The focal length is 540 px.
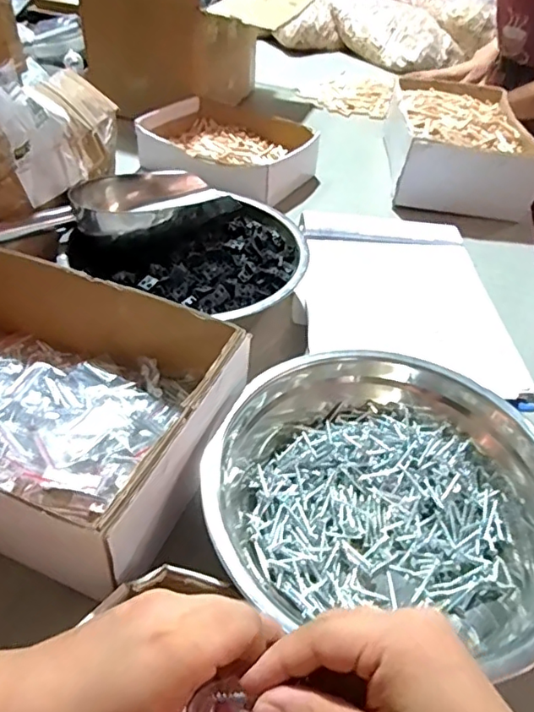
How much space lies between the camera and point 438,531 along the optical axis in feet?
1.308

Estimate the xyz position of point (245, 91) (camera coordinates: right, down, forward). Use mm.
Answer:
(-42, -512, 1052)

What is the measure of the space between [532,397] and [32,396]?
1.500 ft

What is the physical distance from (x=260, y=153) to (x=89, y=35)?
33.8 cm

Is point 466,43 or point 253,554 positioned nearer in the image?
point 253,554

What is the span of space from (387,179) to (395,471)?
59.2 cm

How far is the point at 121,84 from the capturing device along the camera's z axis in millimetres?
885

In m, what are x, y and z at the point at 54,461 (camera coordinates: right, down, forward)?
(-0.150, 0.075, 0.382)

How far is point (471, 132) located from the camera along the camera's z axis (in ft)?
2.524

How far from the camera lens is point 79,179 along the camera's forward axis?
1.846 ft

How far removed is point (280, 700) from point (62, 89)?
0.597 meters

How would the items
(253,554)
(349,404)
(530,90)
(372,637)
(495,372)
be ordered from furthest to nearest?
(530,90) → (495,372) → (349,404) → (253,554) → (372,637)

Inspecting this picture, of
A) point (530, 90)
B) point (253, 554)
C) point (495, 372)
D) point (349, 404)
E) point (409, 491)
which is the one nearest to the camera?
point (253, 554)

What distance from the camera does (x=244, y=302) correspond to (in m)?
0.502

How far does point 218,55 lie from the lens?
2.945ft

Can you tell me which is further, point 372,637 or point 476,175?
point 476,175

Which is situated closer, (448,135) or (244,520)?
(244,520)

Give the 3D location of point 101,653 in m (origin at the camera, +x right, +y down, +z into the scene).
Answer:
(-0.069, 0.125, 0.227)

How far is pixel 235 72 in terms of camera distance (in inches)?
38.77

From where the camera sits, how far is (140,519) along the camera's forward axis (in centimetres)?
33.1

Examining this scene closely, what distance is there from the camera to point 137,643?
0.227m

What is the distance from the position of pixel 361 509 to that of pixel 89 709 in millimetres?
241

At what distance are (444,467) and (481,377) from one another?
0.152 meters
